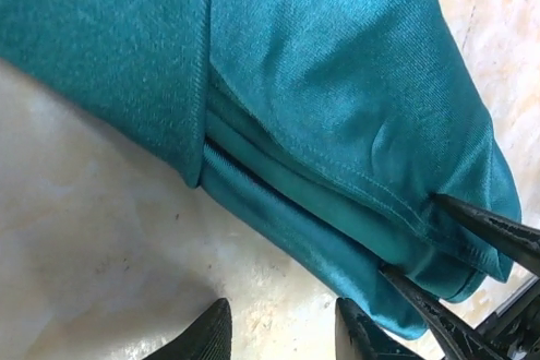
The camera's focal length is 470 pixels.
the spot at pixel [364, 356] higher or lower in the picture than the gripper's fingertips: Lower.
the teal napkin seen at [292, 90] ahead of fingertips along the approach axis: 3.5 centimetres.
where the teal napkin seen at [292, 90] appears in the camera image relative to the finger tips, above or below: Above.
